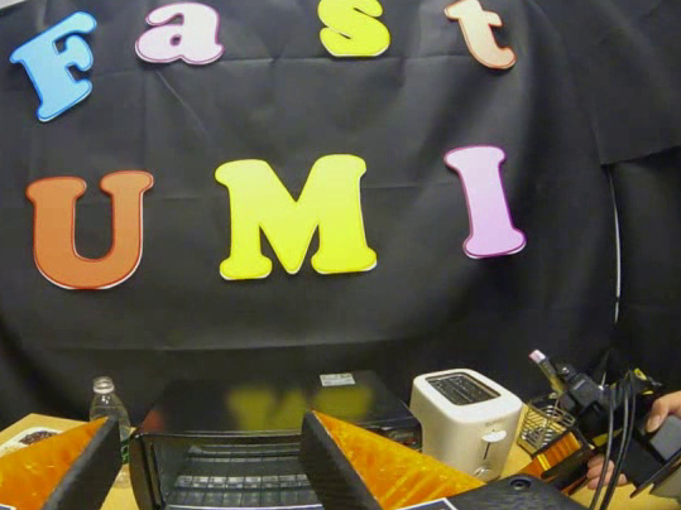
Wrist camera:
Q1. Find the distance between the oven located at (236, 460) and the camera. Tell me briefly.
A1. The oven located at (236, 460) sits about 0.514 m away.

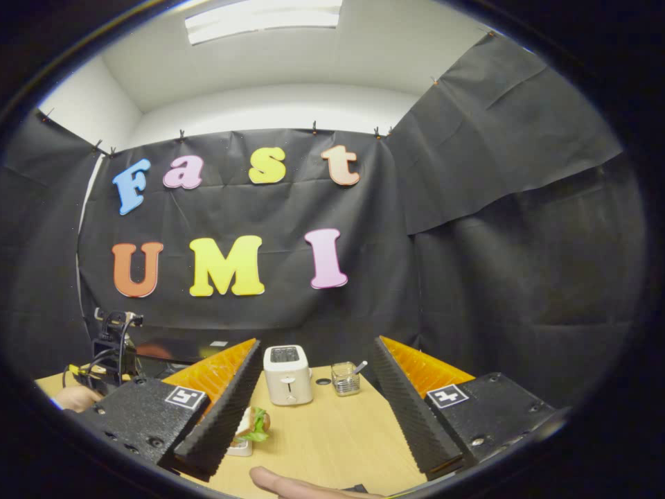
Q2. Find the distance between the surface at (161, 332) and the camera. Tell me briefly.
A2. The surface at (161, 332) sits about 0.742 m away.

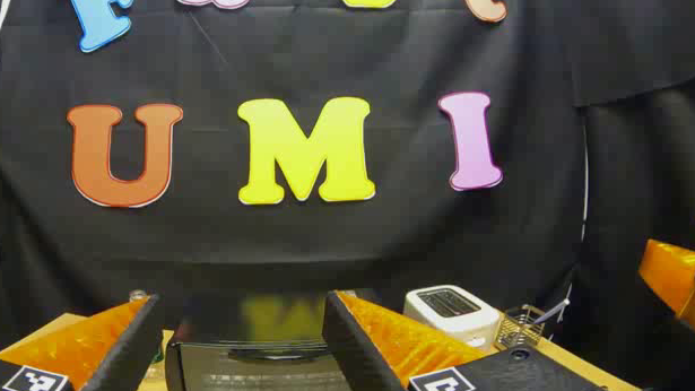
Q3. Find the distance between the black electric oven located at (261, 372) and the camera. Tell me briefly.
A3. The black electric oven located at (261, 372) sits about 0.408 m away.

